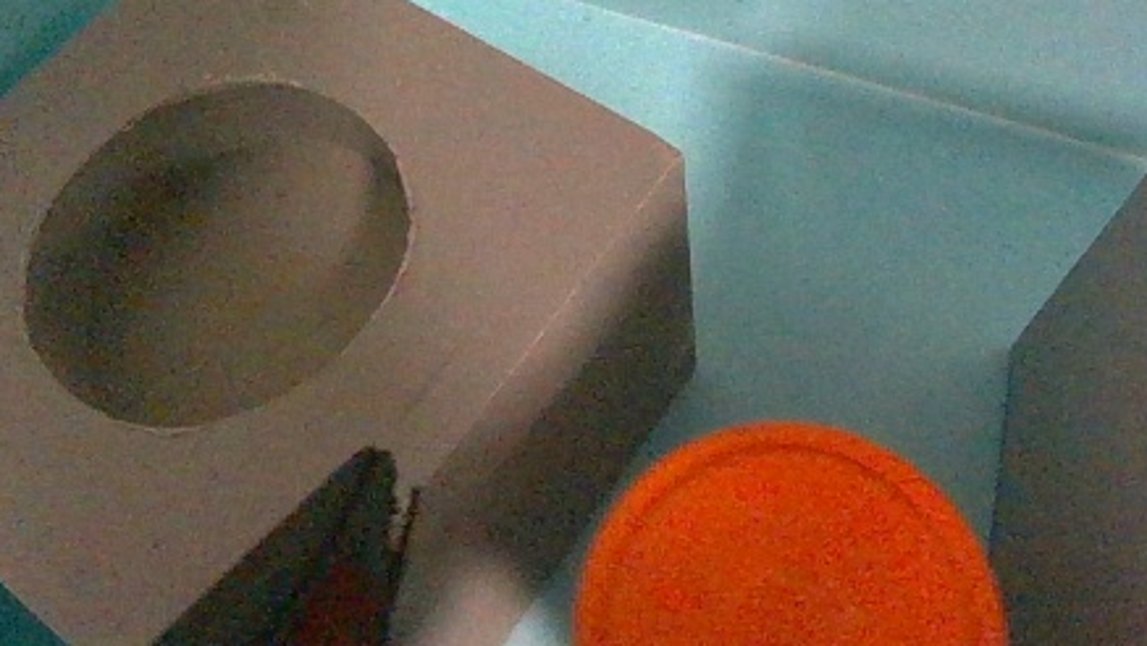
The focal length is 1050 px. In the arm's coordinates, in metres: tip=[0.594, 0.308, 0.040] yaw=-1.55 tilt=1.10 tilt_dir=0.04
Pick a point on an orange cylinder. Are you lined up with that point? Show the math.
Orange cylinder: pixel (791, 626)
Spot straight below the gripper: (722, 540)
Error right in the image ≈ 0.008 m
Error up in the image ≈ -0.010 m
Image right, in the arm's axes = (cos(yaw), sin(yaw)) = (cos(-1.55), sin(-1.55)) = (0.021, -1.000)
Image up, in the arm's axes = (-sin(yaw), cos(yaw)) = (1.000, 0.021)
Move = error right × image right + error up × image up = 0.008 × (0.021, -1.000) + (-0.010) × (1.000, 0.021) = (-0.010, -0.008) m
Target = tip + move = (0.594, 0.308) + (-0.010, -0.008) = (0.584, 0.300) m
Length of the move = √((-0.010)² + (-0.008)²) = 0.013 m
Lined up (within 0.02 m)? 0.013 < 0.02, so yes
